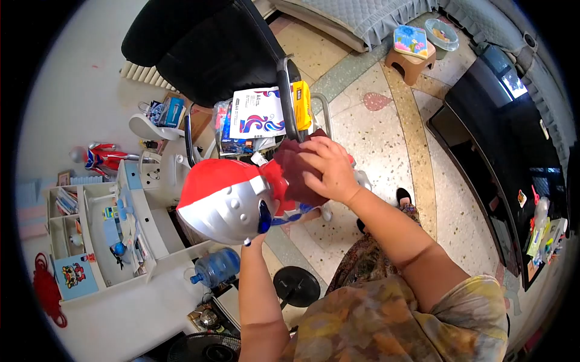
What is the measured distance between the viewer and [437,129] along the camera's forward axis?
0.843m

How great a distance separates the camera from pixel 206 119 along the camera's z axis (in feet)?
4.602

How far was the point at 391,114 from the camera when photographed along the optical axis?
3.312 feet

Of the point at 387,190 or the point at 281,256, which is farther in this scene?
the point at 281,256

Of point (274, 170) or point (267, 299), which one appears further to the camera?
point (274, 170)

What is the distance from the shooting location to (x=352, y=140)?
3.676ft

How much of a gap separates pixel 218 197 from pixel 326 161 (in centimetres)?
19.6

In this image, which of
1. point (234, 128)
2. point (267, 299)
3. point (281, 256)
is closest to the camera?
point (267, 299)

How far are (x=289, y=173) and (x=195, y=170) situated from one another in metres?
0.163

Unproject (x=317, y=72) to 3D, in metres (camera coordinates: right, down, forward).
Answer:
(0.129, -0.849, 1.169)

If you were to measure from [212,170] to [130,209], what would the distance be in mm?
1243

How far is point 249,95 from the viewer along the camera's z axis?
75.2cm

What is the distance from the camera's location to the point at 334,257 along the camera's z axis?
4.039 ft

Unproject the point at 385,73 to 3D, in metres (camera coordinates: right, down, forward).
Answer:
(0.588, -0.787, 0.994)

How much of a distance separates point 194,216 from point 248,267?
18.5cm

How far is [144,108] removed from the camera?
1.120 m

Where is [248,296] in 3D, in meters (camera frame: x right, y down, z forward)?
(-0.099, 0.209, 0.302)

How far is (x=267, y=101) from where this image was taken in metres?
0.760

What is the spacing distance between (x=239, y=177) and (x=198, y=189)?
6.1cm

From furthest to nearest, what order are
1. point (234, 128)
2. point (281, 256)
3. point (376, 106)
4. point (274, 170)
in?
point (281, 256)
point (376, 106)
point (234, 128)
point (274, 170)

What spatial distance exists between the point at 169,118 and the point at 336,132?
4.318ft

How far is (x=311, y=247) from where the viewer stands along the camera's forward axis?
49.43 inches

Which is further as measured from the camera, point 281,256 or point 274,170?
point 281,256
